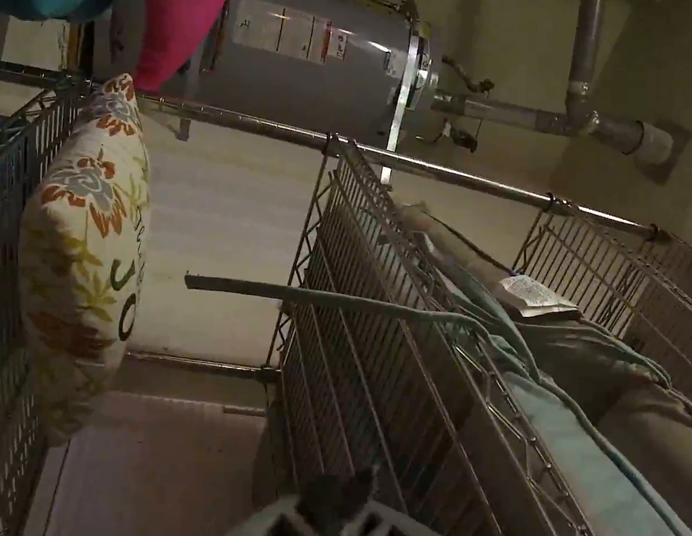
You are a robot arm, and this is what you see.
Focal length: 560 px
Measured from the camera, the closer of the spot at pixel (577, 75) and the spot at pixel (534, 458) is the spot at pixel (534, 458).
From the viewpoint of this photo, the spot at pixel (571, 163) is 320.5 centimetres away.
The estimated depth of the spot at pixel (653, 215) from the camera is 257.1 centimetres.
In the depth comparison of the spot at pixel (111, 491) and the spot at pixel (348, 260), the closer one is the spot at pixel (348, 260).
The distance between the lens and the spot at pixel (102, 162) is 54.3 centimetres.
